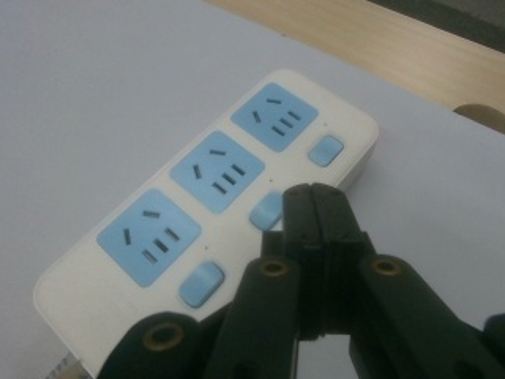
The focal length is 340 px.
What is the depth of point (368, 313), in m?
0.067
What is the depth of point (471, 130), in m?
0.212
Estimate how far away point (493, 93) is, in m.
0.255
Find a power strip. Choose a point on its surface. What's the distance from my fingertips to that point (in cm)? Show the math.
Where the fingertips would meet: at (307, 209), depth ≈ 11.2 cm
Power strip: at (161, 258), depth ≈ 14.5 cm
Ahead = object depth − fingertip depth = 14.5 − 11.2 = 3.3 cm
Right of the fingertips ≈ -5.9 cm
Down from the fingertips ≈ 2.3 cm
Distance = √(ahead² + right² + down²) = √(3.3² + (-5.9)² + 2.3²) = 7.1 cm
